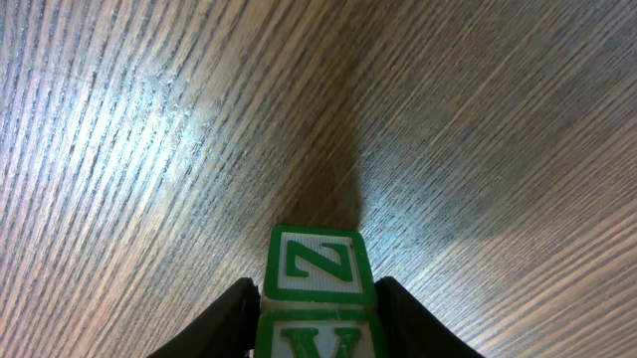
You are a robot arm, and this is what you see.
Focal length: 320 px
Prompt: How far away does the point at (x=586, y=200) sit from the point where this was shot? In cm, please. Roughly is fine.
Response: 11

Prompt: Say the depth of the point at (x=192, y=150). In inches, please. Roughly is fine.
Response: 4

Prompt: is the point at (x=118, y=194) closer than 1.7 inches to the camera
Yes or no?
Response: No.

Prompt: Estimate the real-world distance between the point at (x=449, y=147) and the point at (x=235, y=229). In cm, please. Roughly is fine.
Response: 7

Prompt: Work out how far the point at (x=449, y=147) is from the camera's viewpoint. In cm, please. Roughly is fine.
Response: 10

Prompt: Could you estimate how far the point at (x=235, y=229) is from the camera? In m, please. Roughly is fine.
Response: 0.11

